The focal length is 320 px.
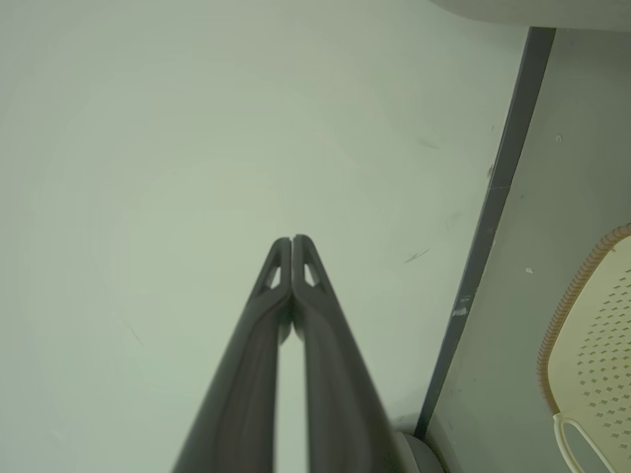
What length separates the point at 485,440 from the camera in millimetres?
851

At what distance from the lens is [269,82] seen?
46.4 cm

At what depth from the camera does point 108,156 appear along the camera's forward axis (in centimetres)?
46.4

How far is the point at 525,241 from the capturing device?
2.098ft

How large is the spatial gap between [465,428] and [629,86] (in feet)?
2.922

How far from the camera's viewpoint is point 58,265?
545 millimetres

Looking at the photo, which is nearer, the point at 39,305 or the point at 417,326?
the point at 39,305

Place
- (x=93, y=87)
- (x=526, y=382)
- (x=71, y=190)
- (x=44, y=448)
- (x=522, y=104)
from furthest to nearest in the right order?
(x=44, y=448) → (x=526, y=382) → (x=522, y=104) → (x=71, y=190) → (x=93, y=87)

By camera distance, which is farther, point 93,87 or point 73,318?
point 73,318

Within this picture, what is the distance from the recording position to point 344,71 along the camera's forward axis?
18.80 inches

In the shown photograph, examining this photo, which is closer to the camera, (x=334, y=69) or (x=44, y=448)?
(x=334, y=69)

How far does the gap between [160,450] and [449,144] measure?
1.177 meters

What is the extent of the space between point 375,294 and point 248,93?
512 millimetres

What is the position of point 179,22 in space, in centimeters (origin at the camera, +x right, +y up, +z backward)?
(-17.3, 27.7, -39.5)

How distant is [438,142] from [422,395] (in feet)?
2.764

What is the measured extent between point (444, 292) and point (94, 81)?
79.9 centimetres

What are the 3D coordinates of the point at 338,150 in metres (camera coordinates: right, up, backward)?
(0.038, 0.142, -0.547)

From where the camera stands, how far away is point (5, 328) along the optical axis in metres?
0.591

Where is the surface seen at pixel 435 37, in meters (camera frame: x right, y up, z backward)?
(0.171, 0.285, -0.478)

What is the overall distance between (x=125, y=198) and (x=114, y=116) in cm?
13.4

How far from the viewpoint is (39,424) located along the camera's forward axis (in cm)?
78.6

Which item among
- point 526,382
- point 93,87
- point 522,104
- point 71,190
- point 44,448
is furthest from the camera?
point 44,448

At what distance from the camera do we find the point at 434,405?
3.638ft
